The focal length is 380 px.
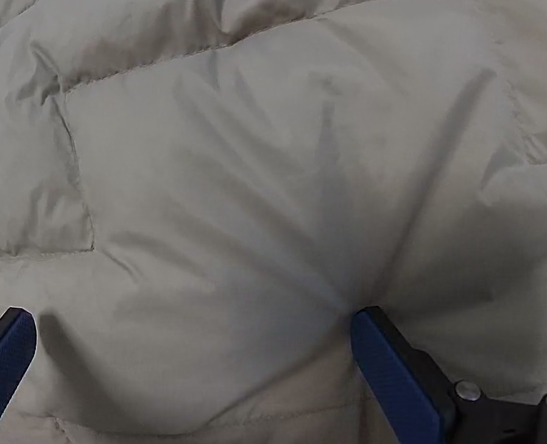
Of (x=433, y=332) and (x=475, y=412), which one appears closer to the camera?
(x=475, y=412)

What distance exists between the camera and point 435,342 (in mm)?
121

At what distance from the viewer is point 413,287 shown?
12.1 cm

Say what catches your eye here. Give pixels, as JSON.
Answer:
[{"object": "large beige puffer jacket", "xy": [262, 94]}]

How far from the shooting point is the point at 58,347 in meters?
0.132

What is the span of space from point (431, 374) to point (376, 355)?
0.068 ft

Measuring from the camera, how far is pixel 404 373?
8.5 cm

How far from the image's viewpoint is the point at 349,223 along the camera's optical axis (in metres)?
0.121

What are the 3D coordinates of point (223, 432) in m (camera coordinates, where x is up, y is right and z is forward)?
(-0.083, -0.016, 0.130)

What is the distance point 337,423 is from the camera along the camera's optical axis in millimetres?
121

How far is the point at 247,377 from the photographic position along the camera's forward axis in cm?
12.4

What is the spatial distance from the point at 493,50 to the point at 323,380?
0.136 metres

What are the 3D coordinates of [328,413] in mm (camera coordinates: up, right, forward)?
(-69, 23, 123)

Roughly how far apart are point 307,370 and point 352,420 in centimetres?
2.7

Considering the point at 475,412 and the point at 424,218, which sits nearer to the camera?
the point at 475,412

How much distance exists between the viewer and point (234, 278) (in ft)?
0.404

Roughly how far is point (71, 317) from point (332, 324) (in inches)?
3.97

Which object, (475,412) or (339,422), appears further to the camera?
(339,422)
